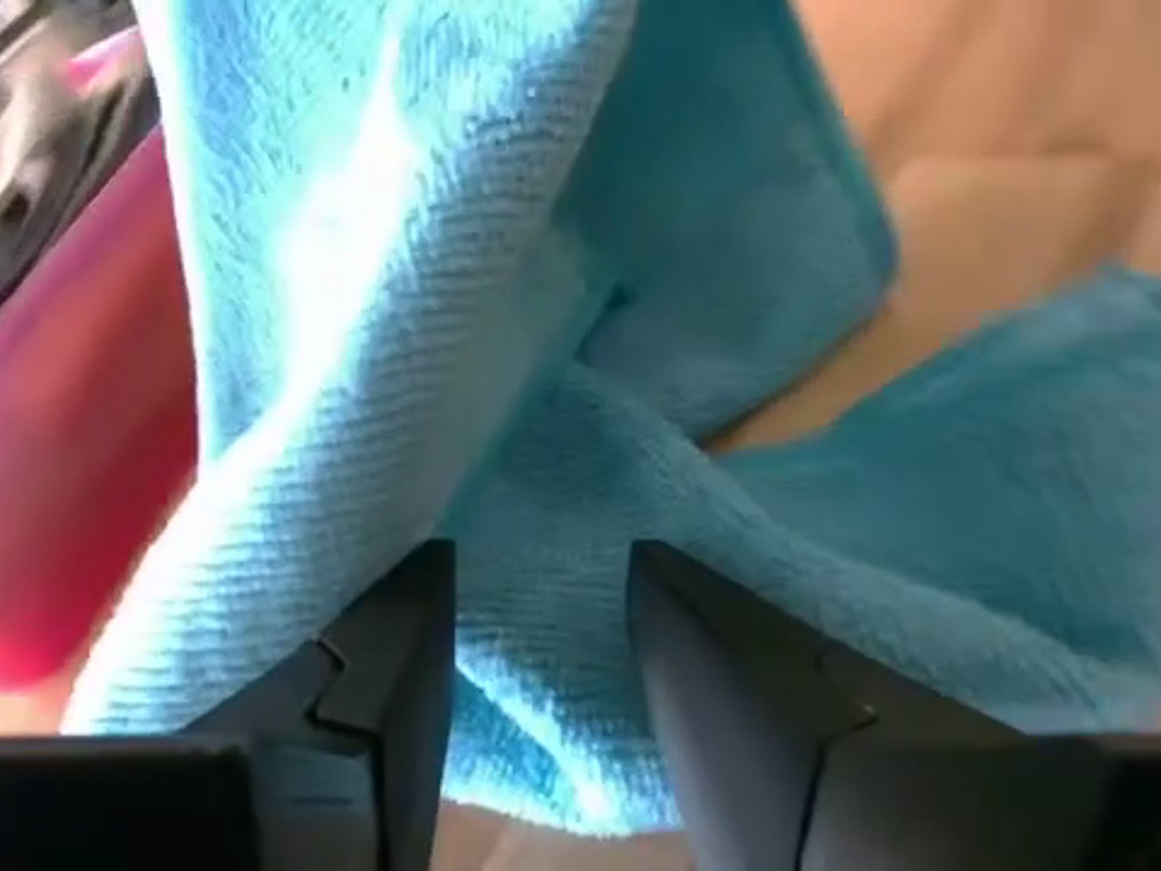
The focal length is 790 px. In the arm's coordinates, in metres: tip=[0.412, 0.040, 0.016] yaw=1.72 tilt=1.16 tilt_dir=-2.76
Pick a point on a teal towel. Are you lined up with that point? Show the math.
Teal towel: pixel (990, 504)
Spot straight below the gripper: (555, 578)
Gap right in the image ≈ 0.058 m
Gap up in the image ≈ 0.009 m
Image right, in the arm's axes = (cos(yaw), sin(yaw)) = (cos(1.72), sin(1.72)) = (-0.149, 0.989)
Image up, in the arm's axes = (-sin(yaw), cos(yaw)) = (-0.989, -0.149)
Move = gap right × image right + gap up × image up = 0.058 × (-0.149, 0.989) + 0.009 × (-0.989, -0.149) = (-0.018, 0.056) m
Goal = tip + move = (0.412, 0.040) + (-0.018, 0.056) = (0.394, 0.096) m
Distance to move = √((-0.018)² + 0.056²) = 0.059 m
Lined up (within 0.02 m)? 0.059 ≥ 0.02, so no
